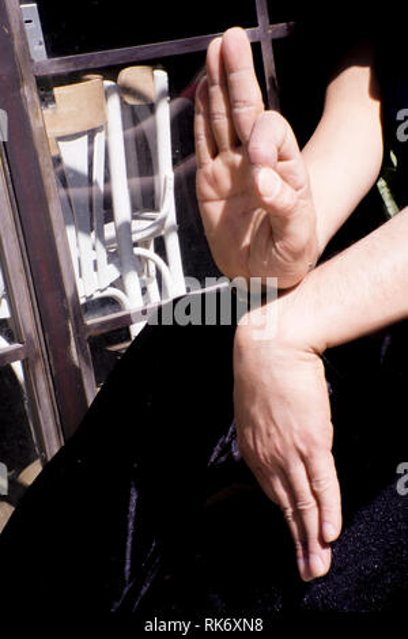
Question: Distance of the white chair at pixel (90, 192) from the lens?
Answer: 2.28 metres

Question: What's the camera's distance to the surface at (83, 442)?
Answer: 1.67 metres

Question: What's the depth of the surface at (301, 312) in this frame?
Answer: 1.53 metres

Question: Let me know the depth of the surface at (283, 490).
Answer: 1.52 metres

